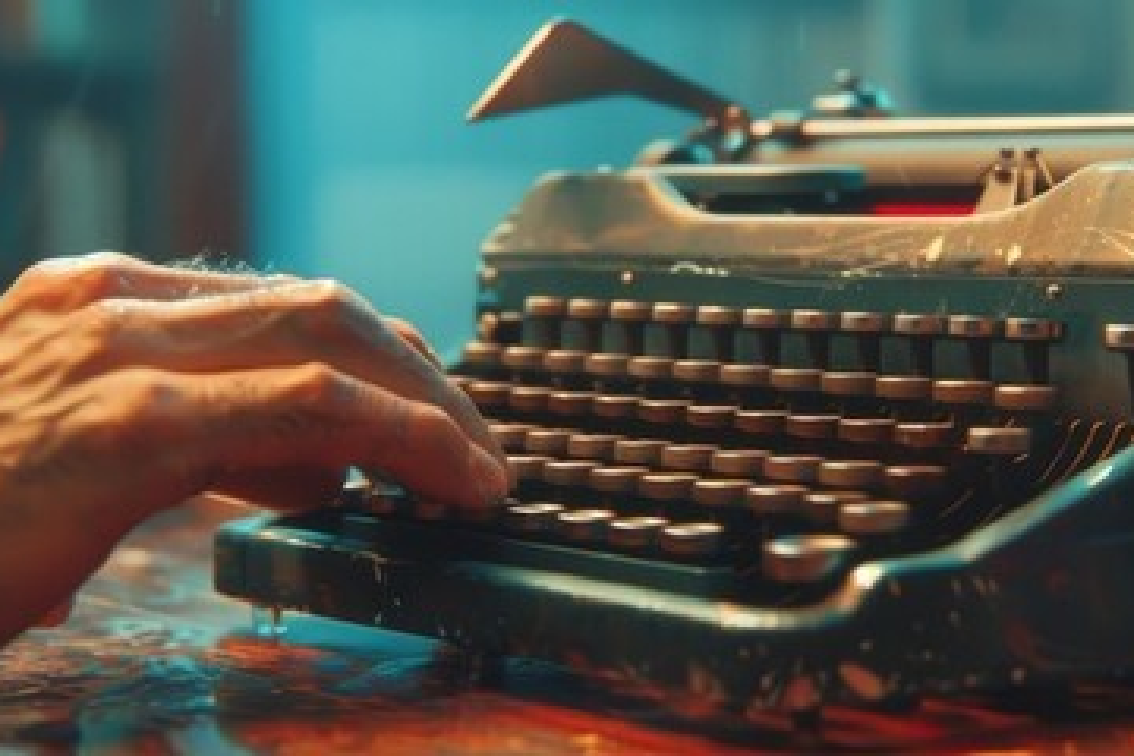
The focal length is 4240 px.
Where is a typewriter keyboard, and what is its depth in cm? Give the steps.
Position in the image: (760, 429)
Edge pixels: (344, 492), (1132, 423)
Apparent size = √((1132 − 344)² + (492 − 423)²) = 791 px
True size ≈ 19.0 cm
Distance = focal length × true size ÷ apparent size = 4240 × 19.0 ÷ 791 = 101.8 cm
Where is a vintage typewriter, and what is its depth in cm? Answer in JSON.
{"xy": [1050, 401], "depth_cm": 99.4}
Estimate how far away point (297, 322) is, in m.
0.992
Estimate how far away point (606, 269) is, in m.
1.149
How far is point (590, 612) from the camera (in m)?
0.953
